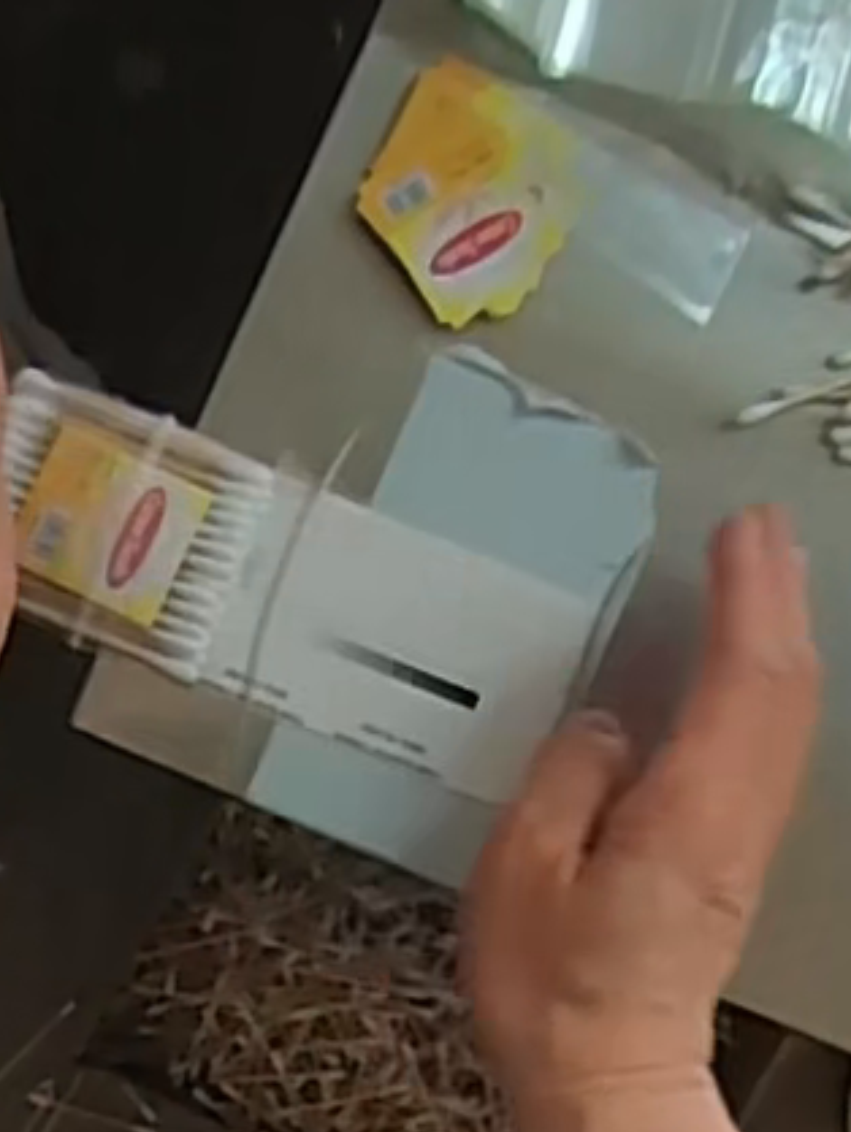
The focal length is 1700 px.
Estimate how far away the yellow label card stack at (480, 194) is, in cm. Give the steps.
Endpoints: (550, 115), (434, 322)
Actual size: about 6.6 cm
Size in pixels = sqrt((550 - 434)^2 + (322 - 115)^2) = 237 px
Depth = focal length * actual size / size in pixels = 1700 * 6.6 / 237 = 47.3 cm
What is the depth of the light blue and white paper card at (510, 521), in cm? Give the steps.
Endpoints: (563, 401), (326, 834)
Actual size: about 13.6 cm
Size in pixels = sqrt((563 - 326)^2 + (834 - 401)^2) = 494 px
Depth = focal length * actual size / size in pixels = 1700 * 13.6 / 494 = 46.8 cm
